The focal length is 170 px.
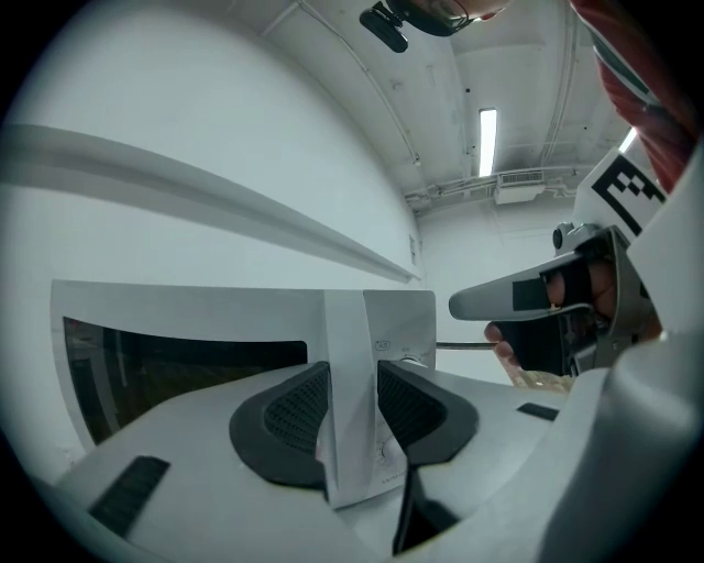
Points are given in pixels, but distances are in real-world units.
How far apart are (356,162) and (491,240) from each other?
3084 mm

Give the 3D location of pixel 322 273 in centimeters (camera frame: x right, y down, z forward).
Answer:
(-22.3, -4.8, 117.1)

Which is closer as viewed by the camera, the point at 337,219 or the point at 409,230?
the point at 337,219

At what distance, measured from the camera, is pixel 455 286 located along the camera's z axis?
3.132m

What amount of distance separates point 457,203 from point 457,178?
72.5 cm

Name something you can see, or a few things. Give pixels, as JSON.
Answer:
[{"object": "microwave door", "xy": [347, 329]}]

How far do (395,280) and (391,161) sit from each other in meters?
1.857

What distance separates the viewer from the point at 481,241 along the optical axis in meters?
2.888

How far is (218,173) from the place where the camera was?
47.7 centimetres

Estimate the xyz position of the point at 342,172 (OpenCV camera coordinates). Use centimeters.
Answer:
(-9.5, -90.1, 123.8)

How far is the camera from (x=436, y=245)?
11.295ft

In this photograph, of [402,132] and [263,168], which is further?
[402,132]

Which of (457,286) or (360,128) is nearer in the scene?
(360,128)

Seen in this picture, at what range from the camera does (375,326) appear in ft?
0.405

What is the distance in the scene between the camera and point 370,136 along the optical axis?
1.773 metres

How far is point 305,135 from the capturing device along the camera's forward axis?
888mm

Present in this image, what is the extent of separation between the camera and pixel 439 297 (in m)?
3.305

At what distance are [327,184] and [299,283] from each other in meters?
0.708
